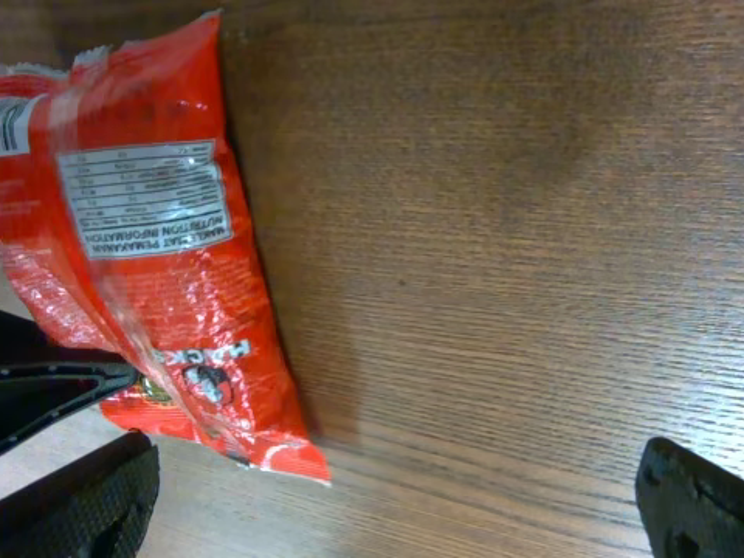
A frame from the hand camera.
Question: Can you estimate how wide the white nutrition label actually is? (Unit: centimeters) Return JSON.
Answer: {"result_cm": 4.6}

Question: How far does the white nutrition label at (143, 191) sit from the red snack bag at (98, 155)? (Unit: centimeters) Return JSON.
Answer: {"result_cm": 1.6}

